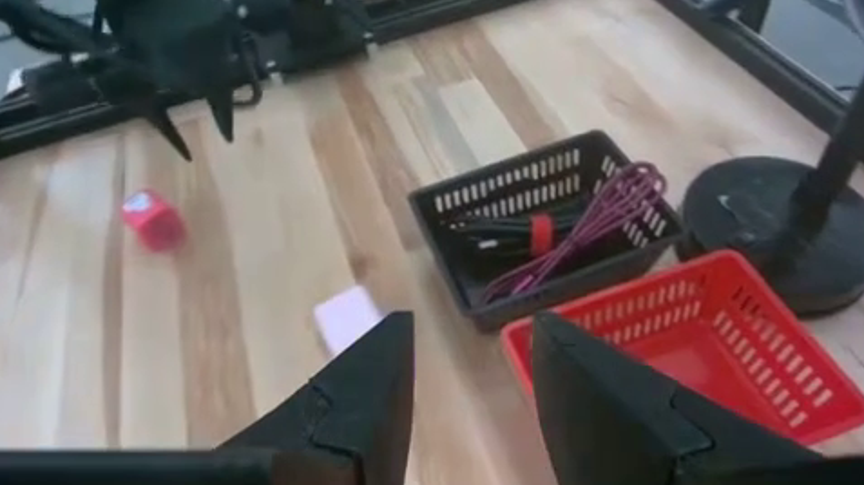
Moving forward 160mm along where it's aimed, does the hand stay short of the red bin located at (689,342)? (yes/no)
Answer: yes
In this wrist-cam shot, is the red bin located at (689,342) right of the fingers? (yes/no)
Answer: yes
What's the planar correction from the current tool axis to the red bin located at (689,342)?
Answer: right: 162mm, down: 142mm
